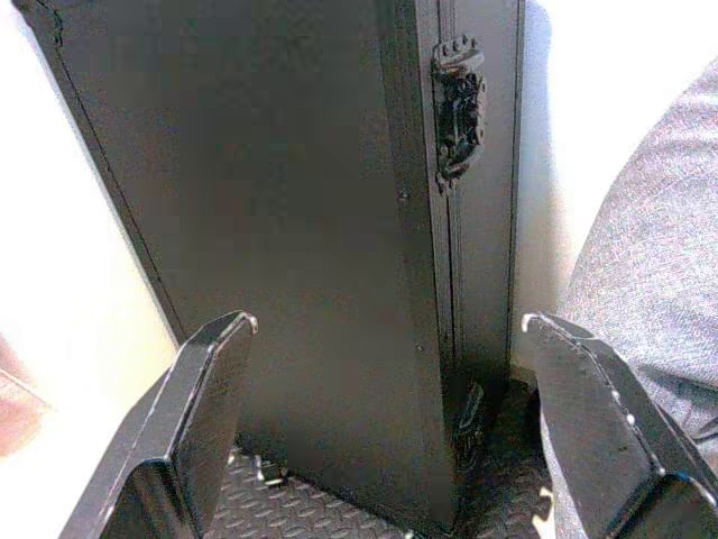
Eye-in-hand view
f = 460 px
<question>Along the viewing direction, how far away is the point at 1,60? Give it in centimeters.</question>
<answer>about 48.9cm</answer>
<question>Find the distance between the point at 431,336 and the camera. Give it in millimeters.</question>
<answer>about 425mm</answer>
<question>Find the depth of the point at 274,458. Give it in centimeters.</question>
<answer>about 77.6cm</answer>
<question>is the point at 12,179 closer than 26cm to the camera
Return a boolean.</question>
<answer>false</answer>
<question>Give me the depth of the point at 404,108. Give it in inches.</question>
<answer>about 12.5in</answer>
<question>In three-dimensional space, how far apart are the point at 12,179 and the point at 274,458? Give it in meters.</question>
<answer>about 0.558m</answer>
